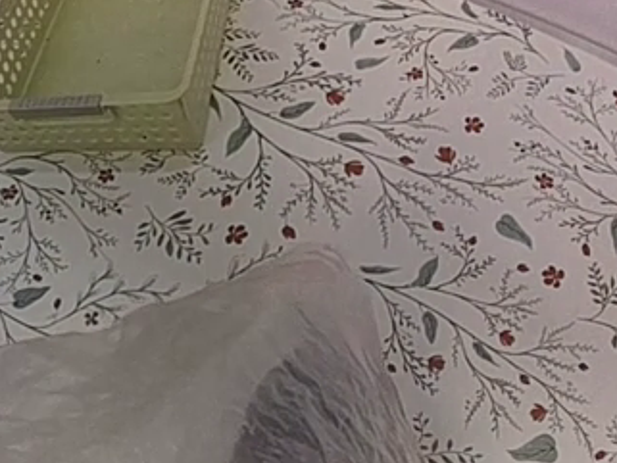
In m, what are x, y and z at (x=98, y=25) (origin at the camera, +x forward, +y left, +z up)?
(0.613, 0.204, 0.210)

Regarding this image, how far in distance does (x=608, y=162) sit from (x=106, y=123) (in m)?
0.404

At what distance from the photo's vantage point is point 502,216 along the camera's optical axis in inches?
18.95

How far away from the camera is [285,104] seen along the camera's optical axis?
54.7 centimetres

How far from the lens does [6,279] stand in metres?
0.482

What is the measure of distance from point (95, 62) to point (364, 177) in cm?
28.3

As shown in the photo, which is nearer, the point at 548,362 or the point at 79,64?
the point at 548,362

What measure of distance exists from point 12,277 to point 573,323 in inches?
16.79

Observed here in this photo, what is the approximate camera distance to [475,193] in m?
0.492

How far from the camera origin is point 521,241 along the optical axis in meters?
0.470

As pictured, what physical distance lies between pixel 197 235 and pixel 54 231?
0.121m

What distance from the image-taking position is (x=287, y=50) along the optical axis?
1.897 feet

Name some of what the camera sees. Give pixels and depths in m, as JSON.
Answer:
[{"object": "pale green slotted basket", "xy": [100, 18], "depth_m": 0.619}]

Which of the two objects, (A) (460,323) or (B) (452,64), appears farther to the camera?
(B) (452,64)

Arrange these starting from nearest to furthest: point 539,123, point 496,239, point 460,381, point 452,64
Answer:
point 460,381, point 496,239, point 539,123, point 452,64

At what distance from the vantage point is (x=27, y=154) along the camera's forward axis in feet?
1.784

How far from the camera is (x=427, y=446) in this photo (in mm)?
402

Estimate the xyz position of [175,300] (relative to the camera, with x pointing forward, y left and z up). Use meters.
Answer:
(0.463, 0.095, -0.050)
